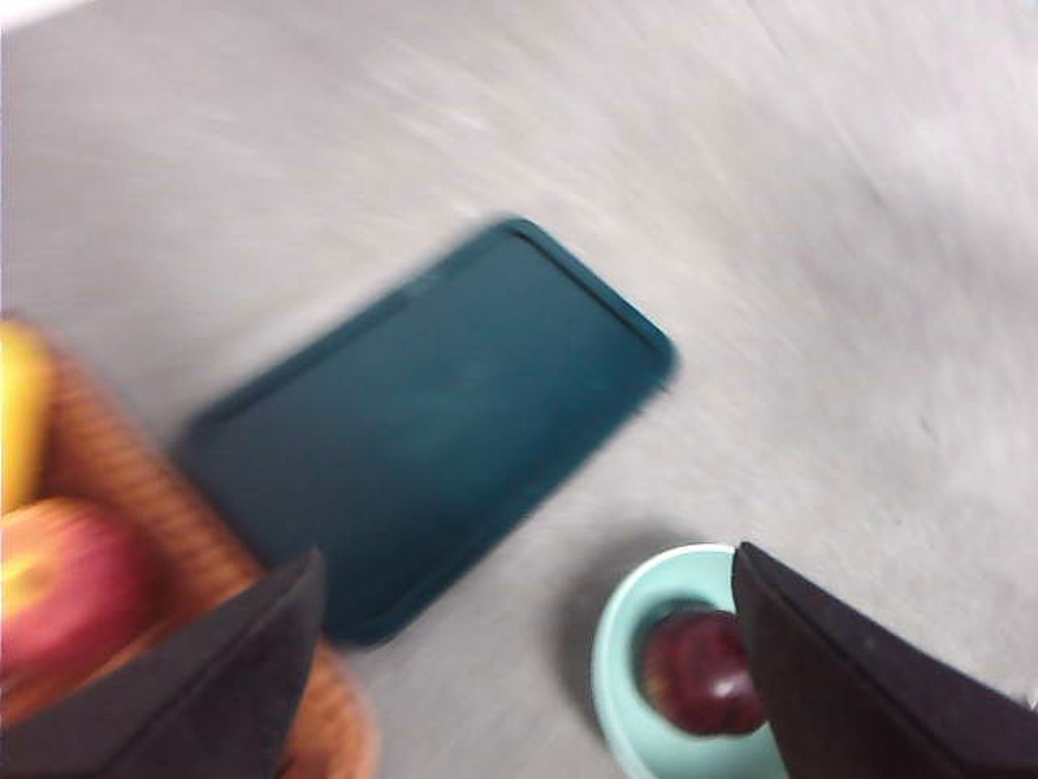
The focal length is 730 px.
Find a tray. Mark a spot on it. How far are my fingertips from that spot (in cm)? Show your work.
Where the fingertips would meet: at (537, 567), depth ≈ 12.3 cm
Tray: at (428, 422), depth ≈ 42.5 cm
Ahead = object depth - fingertip depth = 42.5 - 12.3 = 30.2 cm
Right of the fingertips ≈ -6.0 cm
Down from the fingertips ≈ -1.1 cm
Distance = √(ahead² + right² + down²) = √(30.2² + (-6.0)² + (-1.1)²) = 30.8 cm
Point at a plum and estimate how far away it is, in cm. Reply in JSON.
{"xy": [703, 675], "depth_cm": 32.2}
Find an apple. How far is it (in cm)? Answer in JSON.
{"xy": [65, 586], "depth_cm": 29.1}
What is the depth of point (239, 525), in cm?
38.0
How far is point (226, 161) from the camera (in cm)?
50.5
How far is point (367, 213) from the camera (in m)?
0.499
